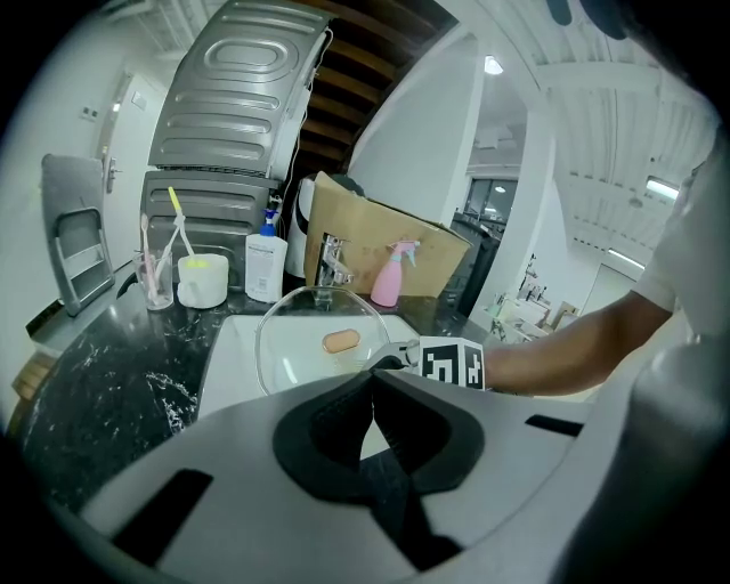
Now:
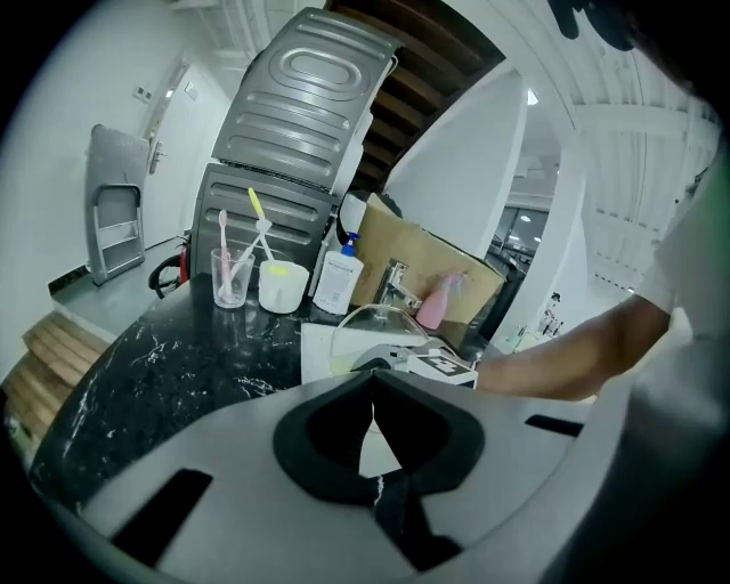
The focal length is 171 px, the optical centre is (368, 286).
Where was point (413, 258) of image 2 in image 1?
[354, 230]
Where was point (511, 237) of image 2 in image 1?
[487, 209]
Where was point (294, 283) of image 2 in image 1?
[209, 274]
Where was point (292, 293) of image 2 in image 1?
[213, 285]
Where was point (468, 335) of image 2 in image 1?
[438, 310]
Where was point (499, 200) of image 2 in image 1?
[458, 166]
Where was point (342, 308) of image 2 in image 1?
[273, 295]
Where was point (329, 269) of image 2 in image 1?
[250, 254]
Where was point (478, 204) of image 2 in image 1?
[438, 171]
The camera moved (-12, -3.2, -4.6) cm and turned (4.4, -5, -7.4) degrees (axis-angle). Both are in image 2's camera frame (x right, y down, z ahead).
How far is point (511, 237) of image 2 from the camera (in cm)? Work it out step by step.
In image 1: (487, 209)
Lens distortion: too large to triangulate
Depth by eye: about 425.9 cm
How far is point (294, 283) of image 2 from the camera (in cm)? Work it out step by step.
In image 1: (209, 274)
Lens distortion: too large to triangulate
Depth by eye: about 32.0 cm
